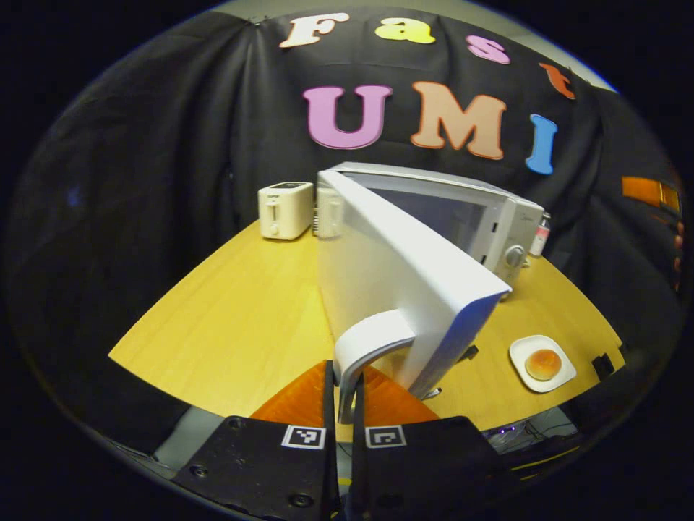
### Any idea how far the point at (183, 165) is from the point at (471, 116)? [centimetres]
About 96.2 cm, straight-line.

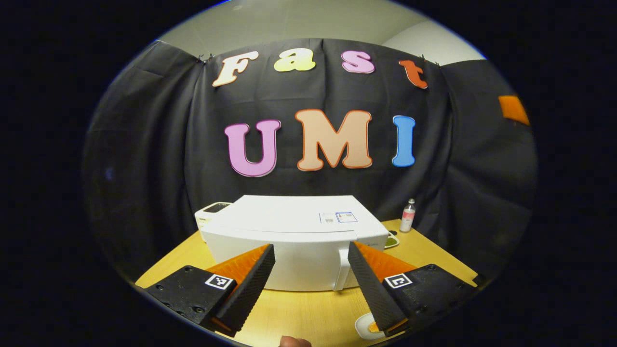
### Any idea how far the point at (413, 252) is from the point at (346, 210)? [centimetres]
About 39.5 cm, straight-line.

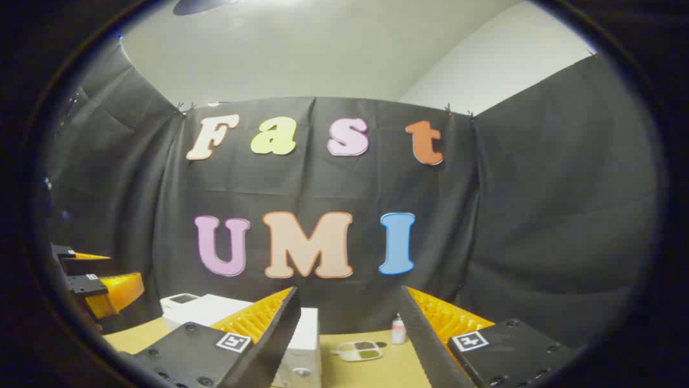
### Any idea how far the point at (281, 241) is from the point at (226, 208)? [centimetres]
About 29.8 cm, straight-line.

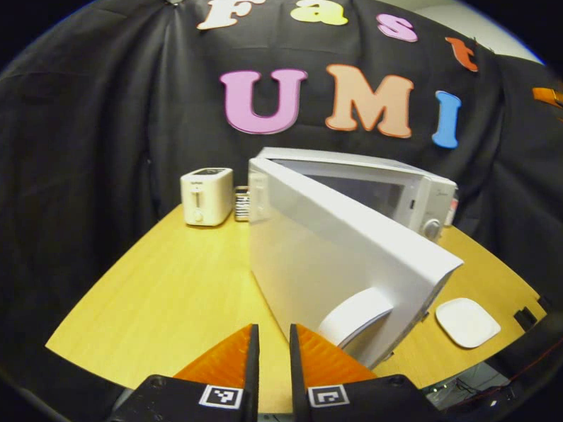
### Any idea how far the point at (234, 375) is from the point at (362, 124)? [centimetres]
About 86.1 cm, straight-line.

